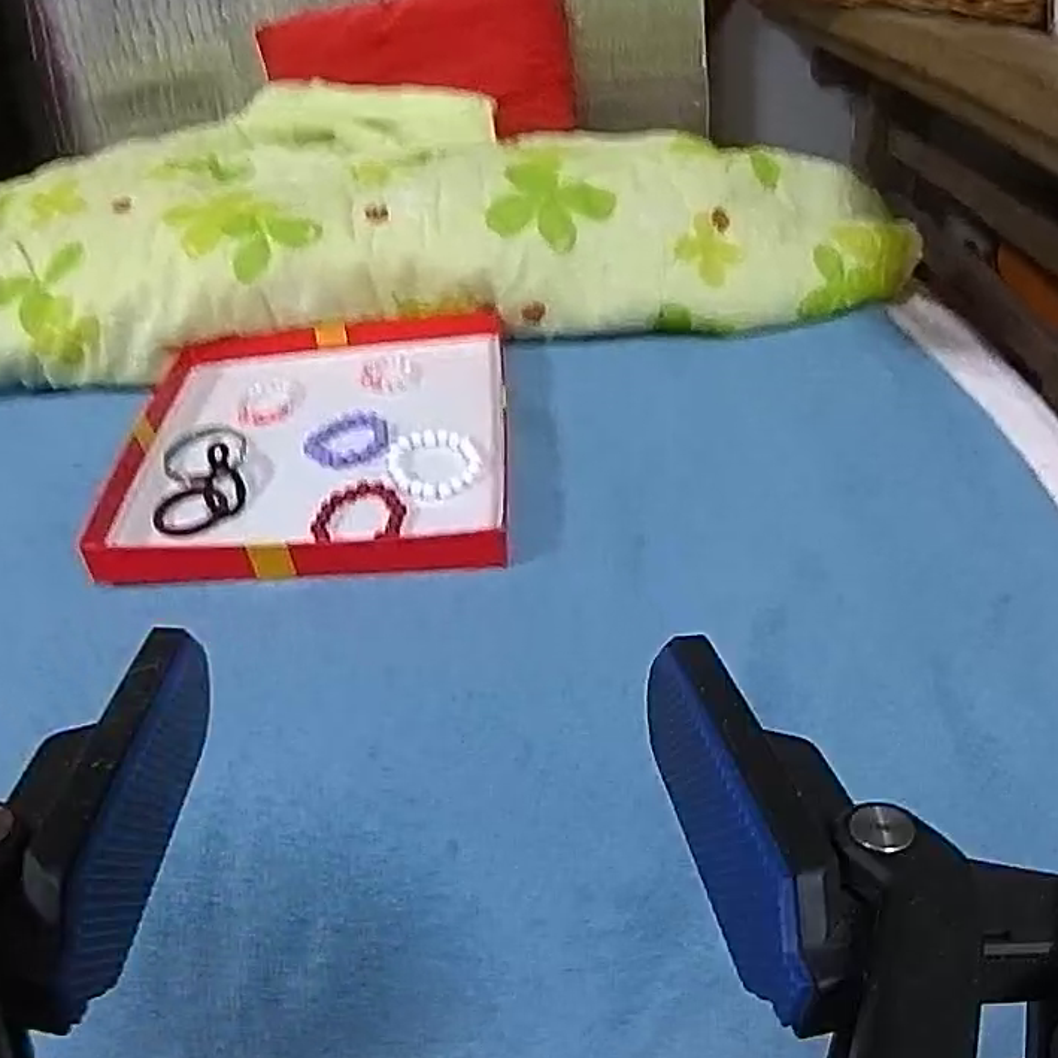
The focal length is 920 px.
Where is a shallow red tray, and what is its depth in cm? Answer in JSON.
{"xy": [309, 548], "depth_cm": 52.3}
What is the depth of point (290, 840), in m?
0.388
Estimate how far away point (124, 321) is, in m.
0.725
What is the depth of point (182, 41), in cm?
122.6
